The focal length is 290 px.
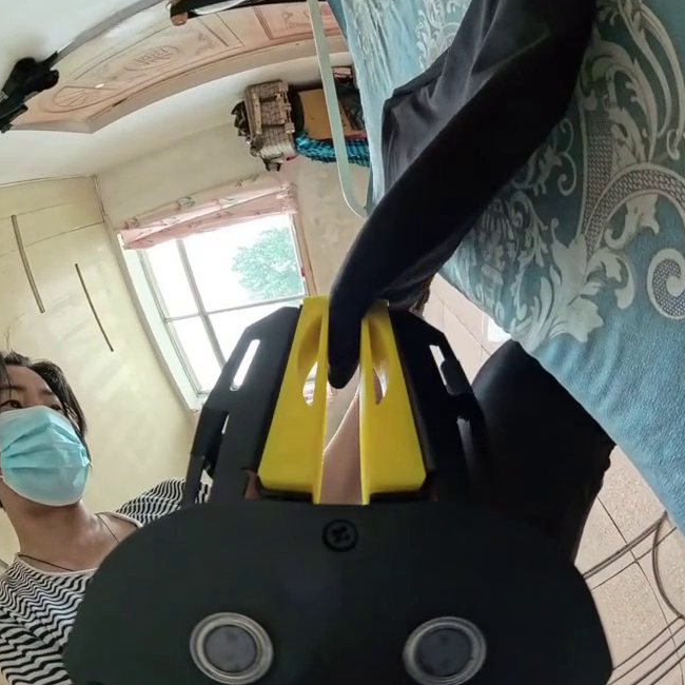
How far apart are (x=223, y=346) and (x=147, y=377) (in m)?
1.19

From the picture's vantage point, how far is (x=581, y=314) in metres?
0.15

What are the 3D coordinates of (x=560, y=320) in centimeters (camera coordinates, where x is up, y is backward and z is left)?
(1.1, -16.9, -14.7)

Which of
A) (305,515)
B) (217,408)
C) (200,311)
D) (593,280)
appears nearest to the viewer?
(305,515)

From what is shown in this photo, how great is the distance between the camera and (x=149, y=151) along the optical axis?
2.48 m

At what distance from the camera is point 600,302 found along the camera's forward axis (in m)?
0.13

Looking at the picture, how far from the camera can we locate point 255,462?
66 millimetres

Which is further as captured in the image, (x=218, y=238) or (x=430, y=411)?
(x=218, y=238)

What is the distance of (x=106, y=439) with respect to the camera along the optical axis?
107.49 inches

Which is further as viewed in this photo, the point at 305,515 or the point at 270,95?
the point at 270,95

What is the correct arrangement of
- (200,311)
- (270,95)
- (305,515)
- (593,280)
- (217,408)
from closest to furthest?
(305,515)
(217,408)
(593,280)
(270,95)
(200,311)

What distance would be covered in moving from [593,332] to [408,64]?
1.530ft

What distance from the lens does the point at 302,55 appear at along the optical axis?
1339 millimetres

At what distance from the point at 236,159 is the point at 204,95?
100.9 cm

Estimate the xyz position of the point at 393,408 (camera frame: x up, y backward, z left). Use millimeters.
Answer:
(-18, -78, -14)

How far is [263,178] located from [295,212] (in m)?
0.50

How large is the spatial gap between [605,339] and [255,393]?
18.6 cm

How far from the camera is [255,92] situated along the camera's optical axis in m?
1.65

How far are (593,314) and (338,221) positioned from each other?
10.567ft

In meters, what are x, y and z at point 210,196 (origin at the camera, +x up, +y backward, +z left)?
(1.545, -2.761, 1.446)

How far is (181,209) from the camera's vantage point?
9.245 ft

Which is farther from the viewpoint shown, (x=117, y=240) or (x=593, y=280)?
(x=117, y=240)

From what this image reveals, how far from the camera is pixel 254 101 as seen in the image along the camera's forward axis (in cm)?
167.9
